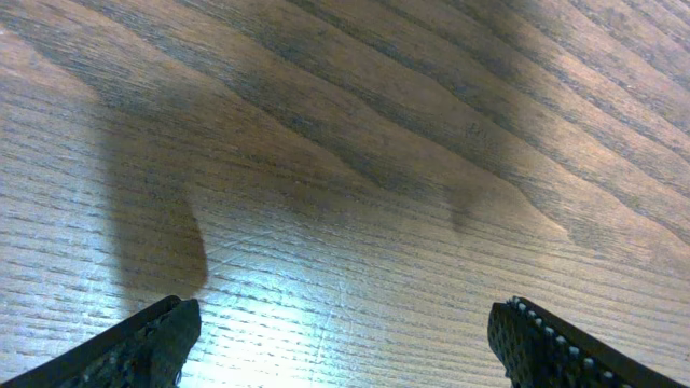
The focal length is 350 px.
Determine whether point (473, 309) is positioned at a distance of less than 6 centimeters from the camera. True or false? false
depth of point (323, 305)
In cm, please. 11.6
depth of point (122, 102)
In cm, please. 9.0
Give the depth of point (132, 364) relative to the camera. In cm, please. 7.0
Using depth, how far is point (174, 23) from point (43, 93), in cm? 3.6
